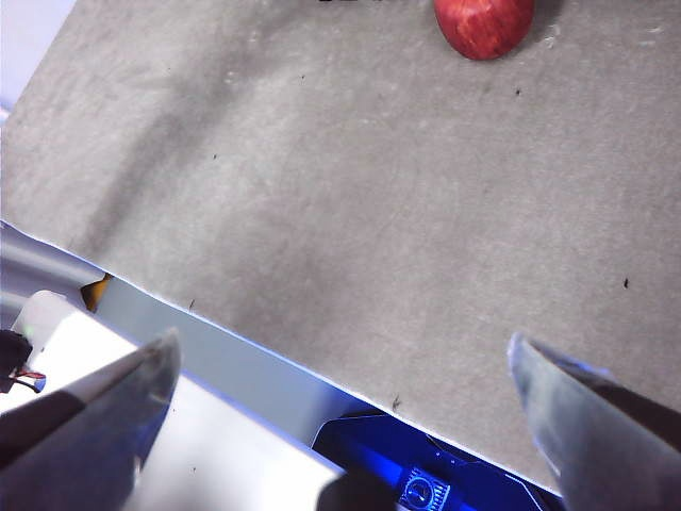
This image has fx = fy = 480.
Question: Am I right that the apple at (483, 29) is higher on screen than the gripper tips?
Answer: yes

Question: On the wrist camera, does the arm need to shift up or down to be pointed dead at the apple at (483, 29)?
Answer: up

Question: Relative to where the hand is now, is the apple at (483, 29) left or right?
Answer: right

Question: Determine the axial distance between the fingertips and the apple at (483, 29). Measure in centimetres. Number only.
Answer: 26

